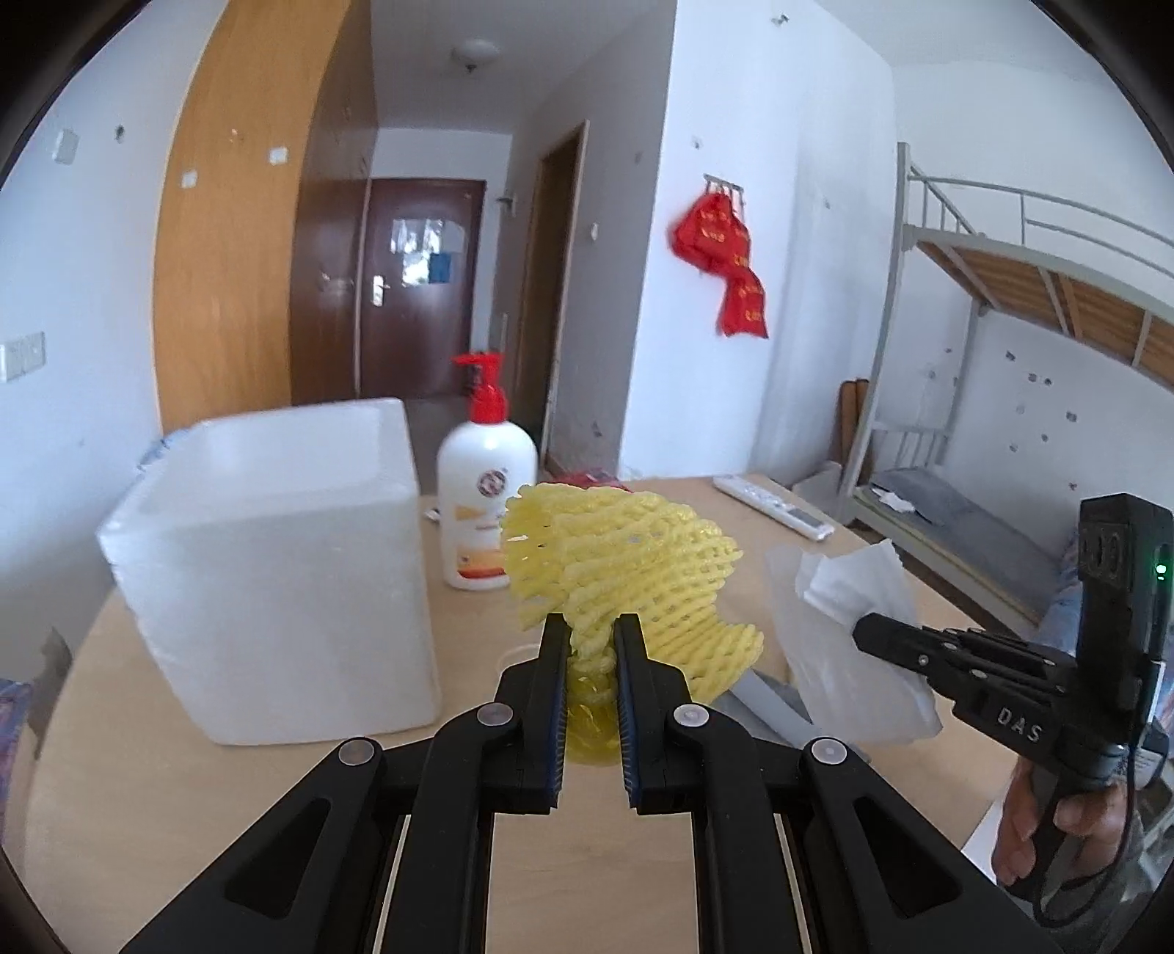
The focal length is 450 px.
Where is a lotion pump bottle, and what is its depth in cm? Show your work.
Location: (485, 500)
Endpoints: (436, 466), (535, 478)
Size in the image = √((535 - 436)² + (478 - 466)²) = 100 px
Real size ≈ 8.1 cm
Depth = focal length × real size / size in the image = 450 × 8.1 / 100 = 36.5 cm
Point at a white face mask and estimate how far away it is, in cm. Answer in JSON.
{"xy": [852, 624], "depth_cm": 18.3}
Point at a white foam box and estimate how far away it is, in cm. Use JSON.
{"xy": [279, 573], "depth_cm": 16.6}
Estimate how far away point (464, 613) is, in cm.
35.7
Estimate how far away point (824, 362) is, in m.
2.065
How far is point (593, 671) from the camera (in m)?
0.108
